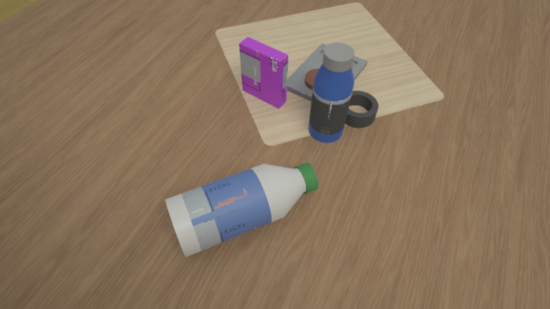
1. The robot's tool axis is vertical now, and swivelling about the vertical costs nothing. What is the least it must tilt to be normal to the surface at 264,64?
90°
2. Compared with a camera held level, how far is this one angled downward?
52°
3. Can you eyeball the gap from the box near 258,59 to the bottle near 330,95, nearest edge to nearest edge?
4 cm
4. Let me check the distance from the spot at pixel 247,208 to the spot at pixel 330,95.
15 cm
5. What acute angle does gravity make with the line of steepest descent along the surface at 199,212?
71°
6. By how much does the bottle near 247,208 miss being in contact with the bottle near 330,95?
6 cm
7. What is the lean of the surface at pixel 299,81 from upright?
89°
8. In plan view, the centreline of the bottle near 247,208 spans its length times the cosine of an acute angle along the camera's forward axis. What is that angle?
65°
